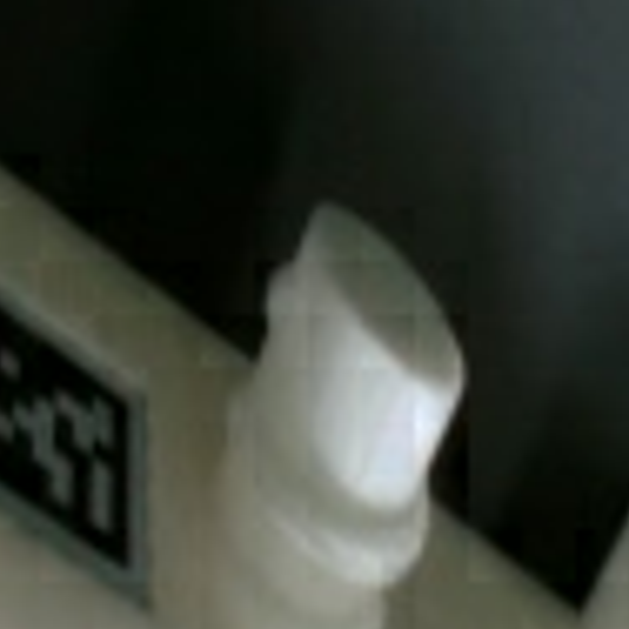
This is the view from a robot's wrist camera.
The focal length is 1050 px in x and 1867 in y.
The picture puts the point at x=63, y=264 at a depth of 0.140 m.
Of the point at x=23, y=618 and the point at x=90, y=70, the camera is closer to the point at x=23, y=618.
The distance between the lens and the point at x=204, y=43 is 0.143 m.
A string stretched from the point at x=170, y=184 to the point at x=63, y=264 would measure 0.017 m.
